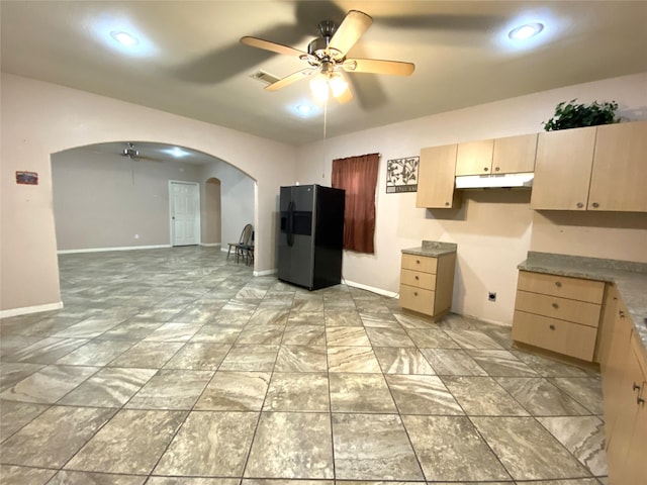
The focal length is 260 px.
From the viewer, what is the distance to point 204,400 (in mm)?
1833

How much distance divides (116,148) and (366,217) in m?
6.73

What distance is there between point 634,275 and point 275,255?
500 cm

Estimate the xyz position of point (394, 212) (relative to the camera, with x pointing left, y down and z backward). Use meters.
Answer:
(-1.13, -0.47, -4.14)

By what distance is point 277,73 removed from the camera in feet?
8.70

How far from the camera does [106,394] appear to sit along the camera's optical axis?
1.87 m

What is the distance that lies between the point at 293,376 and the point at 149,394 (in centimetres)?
104

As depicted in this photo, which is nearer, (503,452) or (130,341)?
(503,452)

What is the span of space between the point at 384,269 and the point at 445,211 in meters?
1.33

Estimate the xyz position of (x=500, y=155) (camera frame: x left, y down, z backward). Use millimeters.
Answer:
(-1905, -939, -2801)

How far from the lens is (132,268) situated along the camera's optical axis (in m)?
5.64

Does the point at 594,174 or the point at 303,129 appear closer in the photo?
the point at 594,174

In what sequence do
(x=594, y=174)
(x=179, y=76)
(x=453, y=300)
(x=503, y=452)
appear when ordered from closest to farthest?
1. (x=503, y=452)
2. (x=594, y=174)
3. (x=179, y=76)
4. (x=453, y=300)

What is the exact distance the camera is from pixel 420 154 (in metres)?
3.62

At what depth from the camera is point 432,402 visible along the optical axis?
6.13 ft

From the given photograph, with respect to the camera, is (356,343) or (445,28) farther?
(356,343)

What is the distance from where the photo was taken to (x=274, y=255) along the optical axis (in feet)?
18.3

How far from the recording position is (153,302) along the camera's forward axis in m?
3.68

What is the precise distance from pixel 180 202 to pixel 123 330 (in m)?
6.97

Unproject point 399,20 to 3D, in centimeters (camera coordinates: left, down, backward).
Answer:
(-54, -158, -186)

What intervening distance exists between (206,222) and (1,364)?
747cm

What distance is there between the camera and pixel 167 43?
2.22 m

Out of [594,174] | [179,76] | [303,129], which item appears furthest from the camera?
[303,129]
